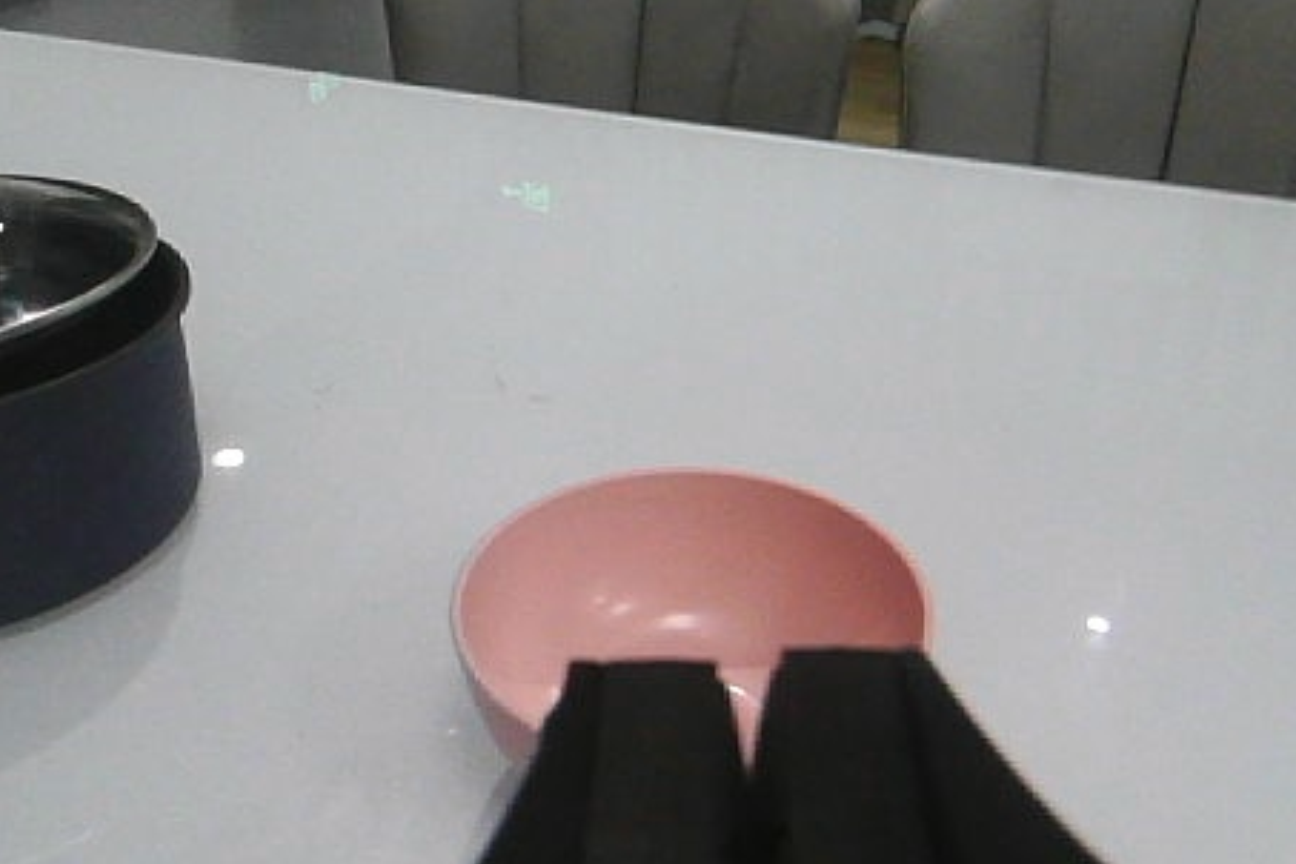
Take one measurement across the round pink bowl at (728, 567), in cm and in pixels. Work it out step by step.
Real size ≈ 13.4 cm
Edge pixels: (453, 618), (927, 600)
Size in pixels = √((927 - 453)² + (618 - 600)²) = 474 px
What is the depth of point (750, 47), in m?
1.28
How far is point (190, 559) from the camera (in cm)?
49.7
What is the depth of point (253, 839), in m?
0.39
